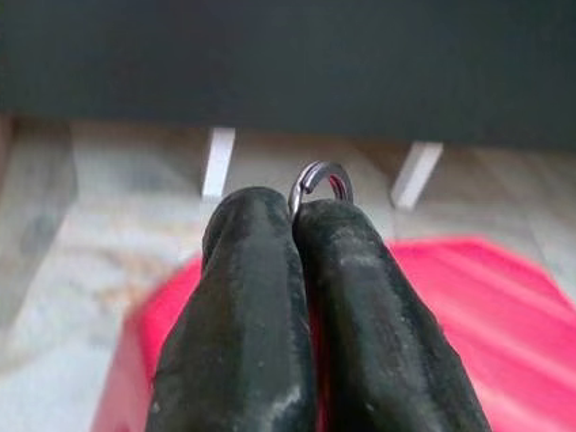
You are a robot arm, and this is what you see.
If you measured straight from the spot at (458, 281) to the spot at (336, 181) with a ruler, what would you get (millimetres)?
213
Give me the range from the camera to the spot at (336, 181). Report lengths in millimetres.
144
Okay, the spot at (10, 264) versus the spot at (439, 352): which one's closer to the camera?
spot at (439, 352)
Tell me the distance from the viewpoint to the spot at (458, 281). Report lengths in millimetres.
333
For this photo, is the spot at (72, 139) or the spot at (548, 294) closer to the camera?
spot at (548, 294)
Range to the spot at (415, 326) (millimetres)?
64
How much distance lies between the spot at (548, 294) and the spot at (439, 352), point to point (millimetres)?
319
